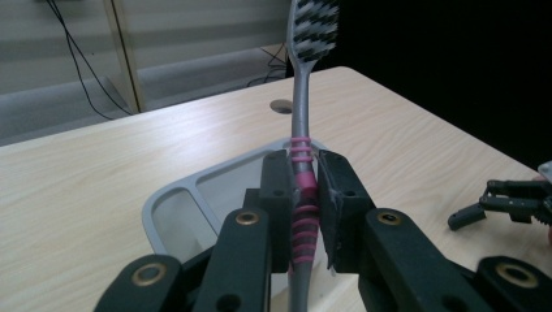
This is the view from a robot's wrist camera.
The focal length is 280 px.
I'd like the distance from the camera to the grey tray at pixel (171, 202). Measure in mm. Digits only.
=> 193
I'd like the distance from the camera to the surface at (103, 242). Measure in mm. Digits only.
=> 278
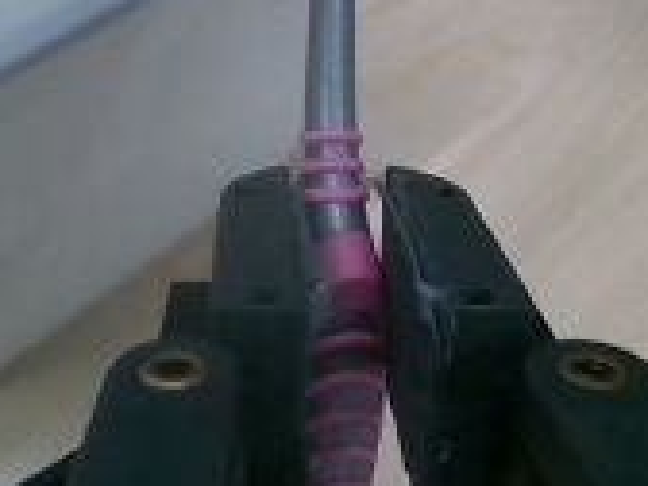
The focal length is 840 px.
I'd like the distance from the camera to the surface at (329, 449). Measure in mm. Digits only.
=> 94
I'd like the distance from the camera to the toothbrush at pixel (337, 133). Measure in mm. Digits only.
=> 99
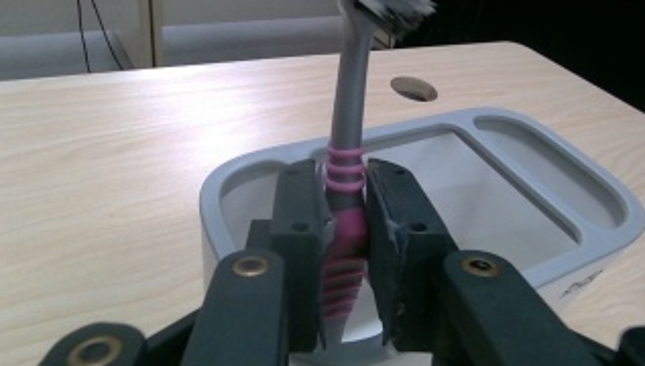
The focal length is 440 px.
I'd like the distance from the camera to the grey plastic organiser at pixel (517, 177). Measure in mm. Digits only.
=> 165
I'd like the distance from the camera to the surface at (350, 232). Measure in mm. Digits only.
=> 96
